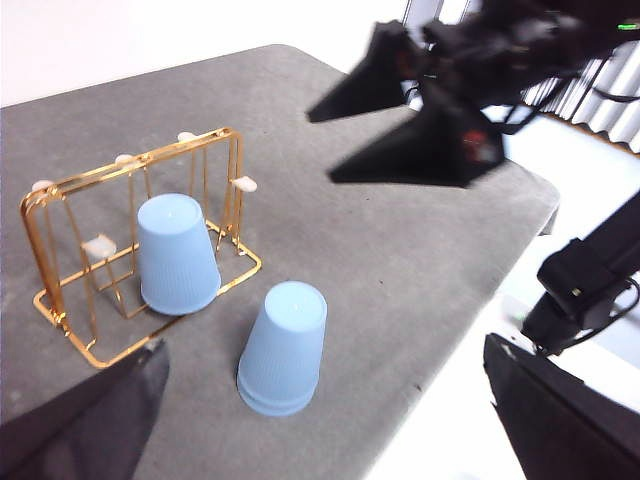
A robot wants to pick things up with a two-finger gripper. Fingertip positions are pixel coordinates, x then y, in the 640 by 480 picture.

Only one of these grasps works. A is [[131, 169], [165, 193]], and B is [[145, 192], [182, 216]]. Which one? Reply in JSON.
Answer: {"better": "A", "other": "finger_hits_object"}

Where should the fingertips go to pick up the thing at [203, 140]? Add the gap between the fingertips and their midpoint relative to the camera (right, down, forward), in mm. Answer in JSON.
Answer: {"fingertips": [[133, 174], [155, 192]], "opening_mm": 36, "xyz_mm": [-185, -58, 459]}

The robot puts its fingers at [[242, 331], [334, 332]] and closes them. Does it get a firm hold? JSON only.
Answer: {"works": true}

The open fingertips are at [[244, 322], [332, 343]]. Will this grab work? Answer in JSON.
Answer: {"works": true}

